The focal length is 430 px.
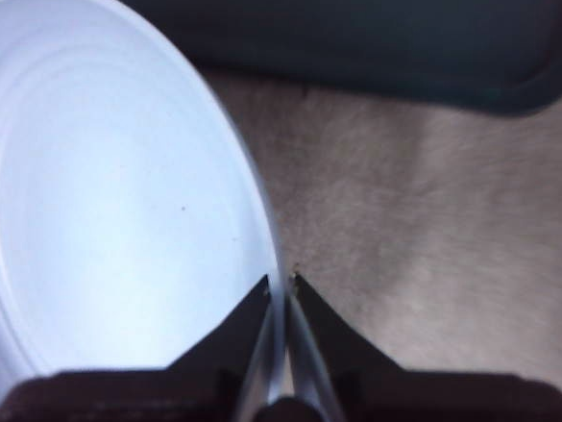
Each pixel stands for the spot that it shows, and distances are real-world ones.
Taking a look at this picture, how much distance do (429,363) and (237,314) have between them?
0.422ft

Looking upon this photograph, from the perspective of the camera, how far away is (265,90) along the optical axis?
0.218m

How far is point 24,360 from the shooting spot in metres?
0.203

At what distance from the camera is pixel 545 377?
0.182 metres

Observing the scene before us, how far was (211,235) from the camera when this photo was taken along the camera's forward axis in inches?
5.91

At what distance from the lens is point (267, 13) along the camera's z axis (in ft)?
0.699

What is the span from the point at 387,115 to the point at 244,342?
0.469 feet

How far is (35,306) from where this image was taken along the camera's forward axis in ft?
0.659

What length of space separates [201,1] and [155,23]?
0.029m

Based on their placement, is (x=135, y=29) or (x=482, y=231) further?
(x=482, y=231)

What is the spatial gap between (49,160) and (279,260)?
0.389ft

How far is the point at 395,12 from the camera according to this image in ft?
0.639

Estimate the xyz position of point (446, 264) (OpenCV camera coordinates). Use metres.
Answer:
(0.073, 0.024, 0.193)

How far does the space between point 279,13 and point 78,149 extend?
114mm

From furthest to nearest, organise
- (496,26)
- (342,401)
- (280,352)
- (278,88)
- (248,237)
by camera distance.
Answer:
(278,88) → (496,26) → (248,237) → (280,352) → (342,401)

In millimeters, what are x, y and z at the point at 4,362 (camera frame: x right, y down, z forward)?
(-128, 70, 202)

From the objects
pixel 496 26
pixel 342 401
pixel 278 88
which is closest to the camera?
pixel 342 401

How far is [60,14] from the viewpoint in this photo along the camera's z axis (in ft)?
0.472

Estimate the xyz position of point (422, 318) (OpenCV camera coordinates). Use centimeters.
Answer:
(6.3, 4.8, 19.6)

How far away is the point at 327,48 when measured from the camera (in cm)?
20.4

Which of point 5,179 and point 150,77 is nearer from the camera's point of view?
point 150,77

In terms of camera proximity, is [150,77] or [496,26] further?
[496,26]

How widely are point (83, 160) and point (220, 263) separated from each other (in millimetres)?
72
